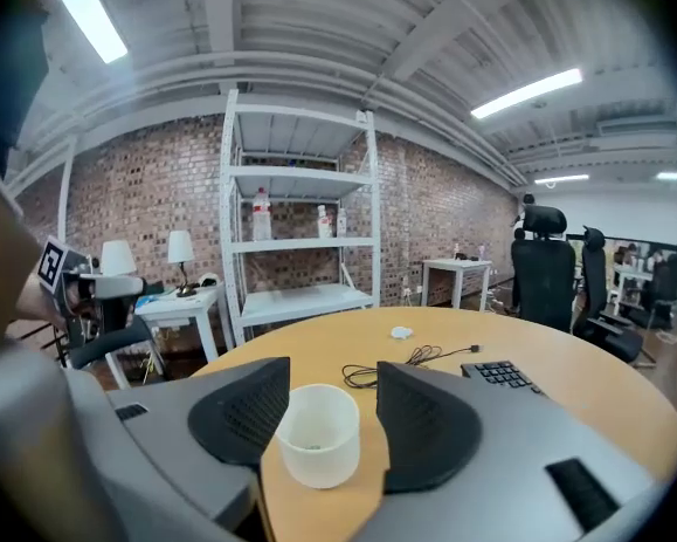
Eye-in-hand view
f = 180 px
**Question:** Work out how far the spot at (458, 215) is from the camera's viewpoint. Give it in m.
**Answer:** 2.25

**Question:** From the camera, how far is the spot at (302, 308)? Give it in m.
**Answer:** 1.08

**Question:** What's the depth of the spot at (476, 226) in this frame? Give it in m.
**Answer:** 2.44

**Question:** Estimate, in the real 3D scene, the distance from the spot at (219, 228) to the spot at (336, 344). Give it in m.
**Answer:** 1.48

